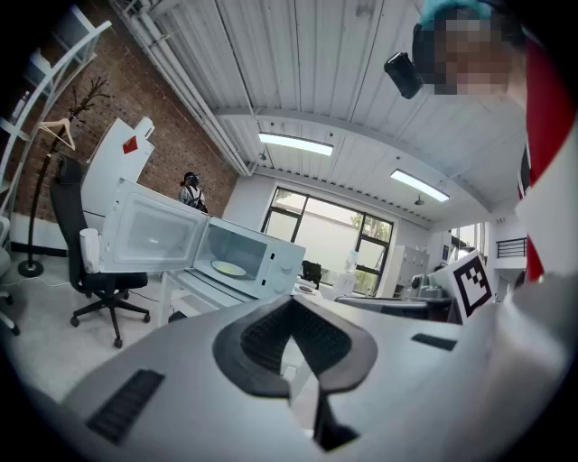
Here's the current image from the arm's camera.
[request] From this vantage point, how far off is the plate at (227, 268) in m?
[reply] Its depth is about 0.53 m.
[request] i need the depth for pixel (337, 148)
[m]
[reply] 2.02 m, roughly.
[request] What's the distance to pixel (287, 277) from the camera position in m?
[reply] Somewhere near 0.42 m.
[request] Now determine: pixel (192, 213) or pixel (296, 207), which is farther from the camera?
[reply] pixel (296, 207)
